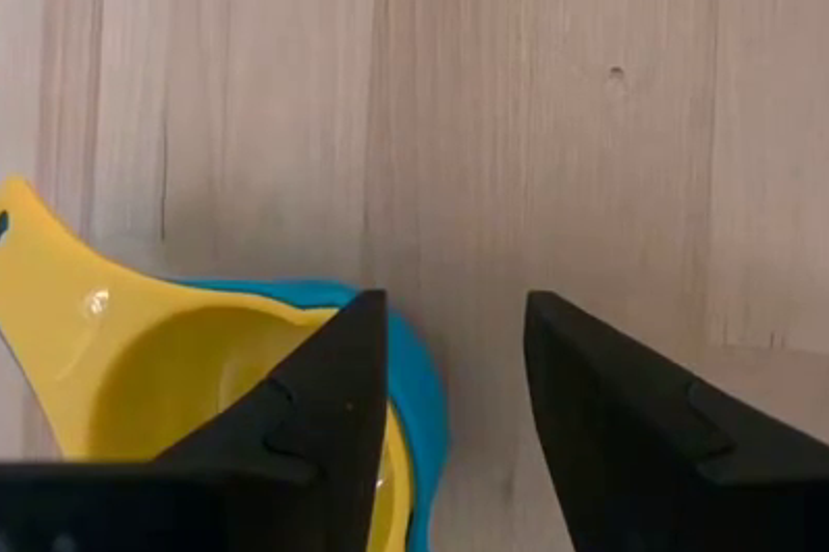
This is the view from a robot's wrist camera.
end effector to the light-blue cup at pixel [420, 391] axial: 0.048 meters
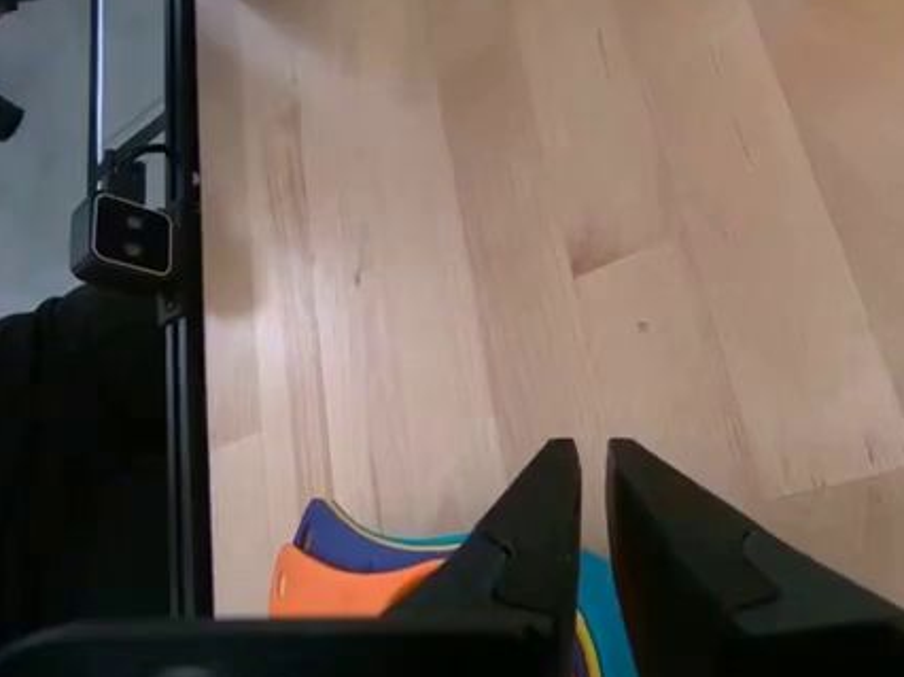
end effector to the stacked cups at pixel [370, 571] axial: 0.081 meters
